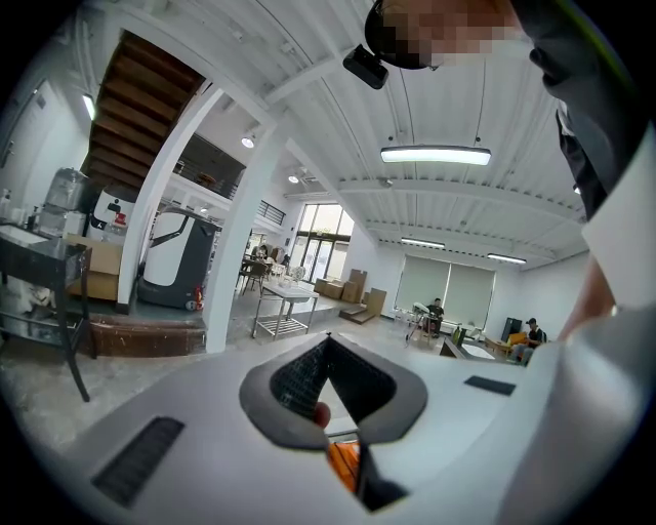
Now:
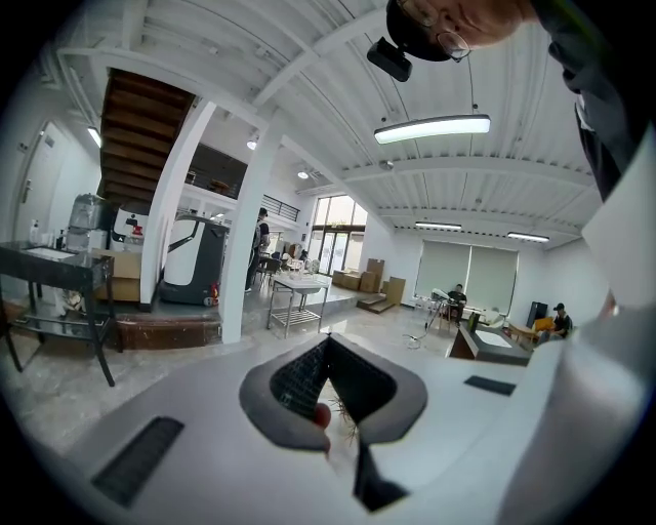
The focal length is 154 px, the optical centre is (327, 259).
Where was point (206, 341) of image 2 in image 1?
[189, 350]
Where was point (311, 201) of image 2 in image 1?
[298, 206]
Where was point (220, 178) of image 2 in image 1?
[209, 172]
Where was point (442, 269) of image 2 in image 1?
[422, 283]
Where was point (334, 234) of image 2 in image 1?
[319, 241]
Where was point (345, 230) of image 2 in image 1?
[330, 238]
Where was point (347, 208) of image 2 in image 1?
[334, 217]
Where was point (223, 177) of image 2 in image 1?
[212, 171]
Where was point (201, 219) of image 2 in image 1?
[191, 214]
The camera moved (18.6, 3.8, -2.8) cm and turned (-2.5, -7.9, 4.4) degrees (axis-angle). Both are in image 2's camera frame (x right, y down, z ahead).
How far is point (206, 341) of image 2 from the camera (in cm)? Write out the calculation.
Match in image 1: (189, 350)
Lens distortion: too large to triangulate
Estimated depth ≈ 126.8 cm
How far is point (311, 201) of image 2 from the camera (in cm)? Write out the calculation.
Match in image 1: (298, 206)
Lens distortion: small
Without the rotation = (298, 206) rotated by (2.5, 7.9, -4.4) degrees = (315, 201)
Disparity in x = 315 - 311 = 4 px, too small to triangulate
Estimated depth ≈ 634.8 cm
